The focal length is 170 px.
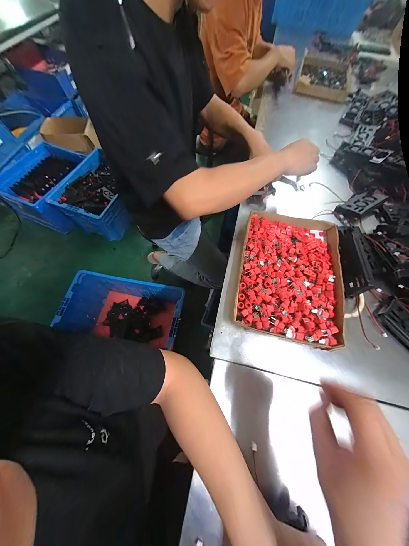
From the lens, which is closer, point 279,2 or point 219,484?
point 219,484

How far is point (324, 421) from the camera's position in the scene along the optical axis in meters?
0.20

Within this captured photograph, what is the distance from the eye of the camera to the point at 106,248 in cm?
135.6

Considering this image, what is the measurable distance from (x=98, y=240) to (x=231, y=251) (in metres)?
1.30

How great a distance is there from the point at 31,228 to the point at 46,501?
5.747ft

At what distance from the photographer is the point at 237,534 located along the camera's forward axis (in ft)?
0.66

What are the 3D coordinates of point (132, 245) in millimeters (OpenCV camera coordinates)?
(-553, -211, 1326)

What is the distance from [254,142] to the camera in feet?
1.64

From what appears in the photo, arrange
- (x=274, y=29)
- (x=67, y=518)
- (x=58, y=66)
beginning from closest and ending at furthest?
(x=67, y=518), (x=274, y=29), (x=58, y=66)

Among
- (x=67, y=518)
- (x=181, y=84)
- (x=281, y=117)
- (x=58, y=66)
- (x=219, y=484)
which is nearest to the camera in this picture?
(x=67, y=518)

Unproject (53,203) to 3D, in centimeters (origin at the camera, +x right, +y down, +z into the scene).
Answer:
(-96.4, -44.0, 109.8)

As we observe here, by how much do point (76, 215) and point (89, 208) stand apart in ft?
0.40

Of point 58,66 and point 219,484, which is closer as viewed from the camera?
point 219,484

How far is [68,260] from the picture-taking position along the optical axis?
1303 millimetres

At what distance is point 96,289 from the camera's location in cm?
105.5

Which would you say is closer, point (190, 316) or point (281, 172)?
point (281, 172)

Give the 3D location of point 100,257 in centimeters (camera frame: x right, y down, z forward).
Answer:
(-80.5, -12.2, 133.7)

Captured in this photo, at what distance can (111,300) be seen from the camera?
1.13 metres

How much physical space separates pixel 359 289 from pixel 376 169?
45.2cm

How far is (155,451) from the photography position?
0.40 metres

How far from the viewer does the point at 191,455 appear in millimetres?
264

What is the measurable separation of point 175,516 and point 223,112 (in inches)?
37.94

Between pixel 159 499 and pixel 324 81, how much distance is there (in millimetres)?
1553
